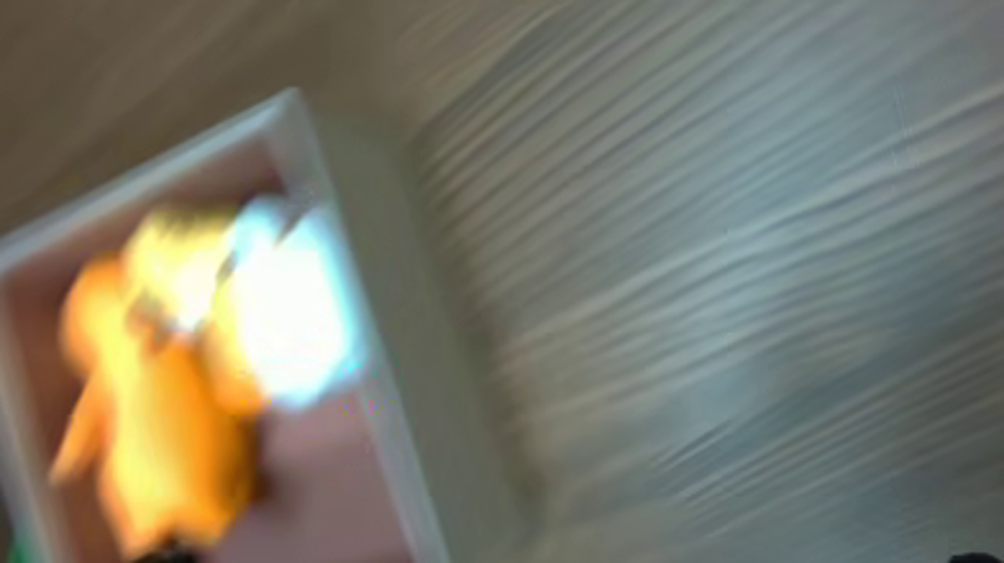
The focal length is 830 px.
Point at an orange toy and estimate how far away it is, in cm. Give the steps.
Position in the image: (149, 426)
Edge pixels: (61, 341), (224, 532)
Apparent size = √((224 - 61)² + (532 - 341)²) = 251 px
True size ≈ 12.2 cm
Distance from the camera = focal length · true size / apparent size = 830 · 12.2 / 251 = 40.3 cm
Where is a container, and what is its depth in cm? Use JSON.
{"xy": [385, 510], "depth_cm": 40.2}
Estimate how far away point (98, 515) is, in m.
0.383
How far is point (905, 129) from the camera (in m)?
0.319
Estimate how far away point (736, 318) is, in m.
0.343
